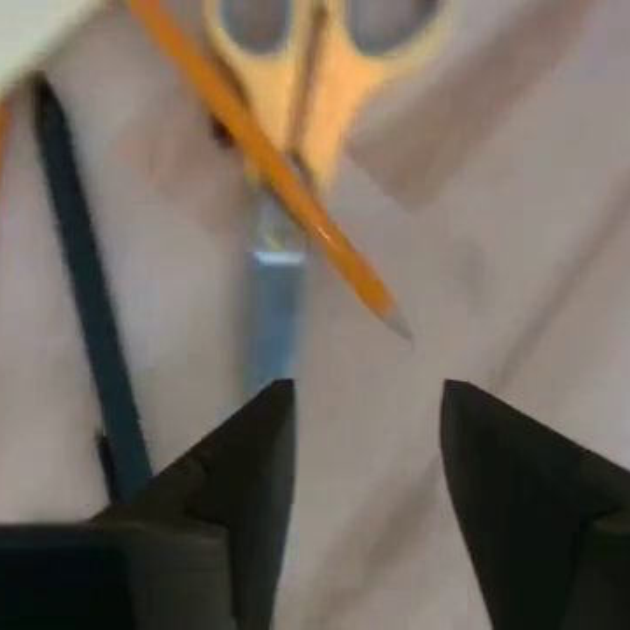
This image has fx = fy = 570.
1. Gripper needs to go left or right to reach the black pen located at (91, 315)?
left
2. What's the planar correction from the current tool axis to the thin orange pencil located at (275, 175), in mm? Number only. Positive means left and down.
26, -34
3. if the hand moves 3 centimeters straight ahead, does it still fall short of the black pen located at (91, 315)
Yep.
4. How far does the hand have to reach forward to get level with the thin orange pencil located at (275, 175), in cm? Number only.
8
